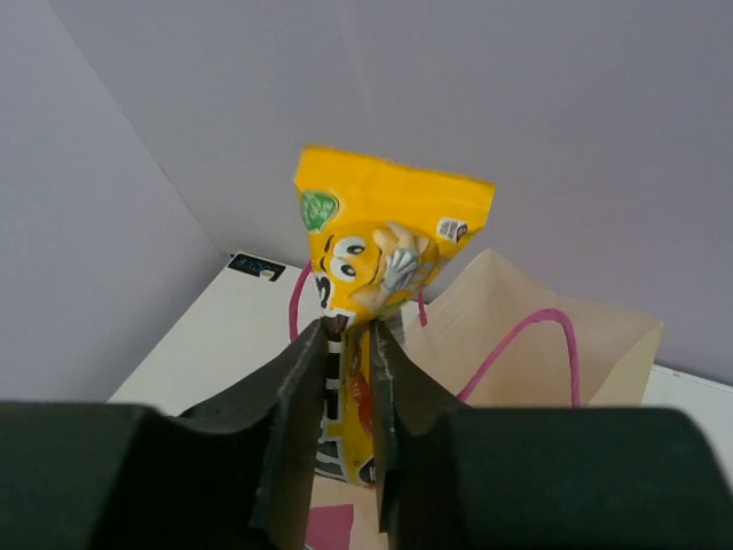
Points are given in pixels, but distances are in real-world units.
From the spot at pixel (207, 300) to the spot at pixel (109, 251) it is 16 cm.
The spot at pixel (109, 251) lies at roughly 64 cm from the camera.
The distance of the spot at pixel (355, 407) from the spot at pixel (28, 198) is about 59 cm.
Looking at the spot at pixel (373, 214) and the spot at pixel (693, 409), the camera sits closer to the spot at pixel (373, 214).
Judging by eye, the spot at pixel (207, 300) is 72 cm from the camera.
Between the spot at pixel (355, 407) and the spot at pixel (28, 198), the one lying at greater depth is the spot at pixel (28, 198).
